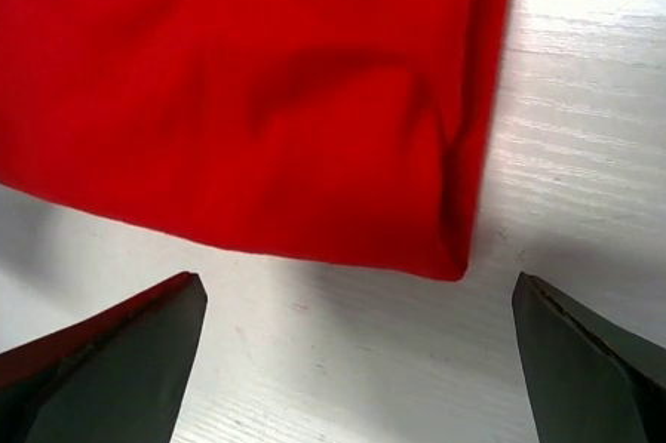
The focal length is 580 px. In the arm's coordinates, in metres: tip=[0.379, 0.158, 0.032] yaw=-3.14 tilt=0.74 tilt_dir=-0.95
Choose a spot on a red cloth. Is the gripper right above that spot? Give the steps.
Red cloth: pixel (223, 52)
Going straight down, the gripper lands at: (384, 270)
Error right in the image ~ -0.050 m
Error up in the image ~ 0.057 m
Image right, in the arm's axes = (cos(yaw), sin(yaw)) = (cos(-3.14), sin(-3.14)) = (-1.000, -0.002)
Image up, in the arm's axes = (-sin(yaw), cos(yaw)) = (0.002, -1.000)
Move = error right * image right + error up * image up = -0.050 * (-1.000, -0.002) + 0.057 * (0.002, -1.000) = (0.050, -0.057) m
Target = tip + move = (0.379, 0.158) + (0.050, -0.057) = (0.429, 0.101) m
Length of the move = sqrt(0.050**2 + (-0.057)**2) = 0.076 m
Lined up (within 0.02 m)? 0.076 >= 0.02, so no
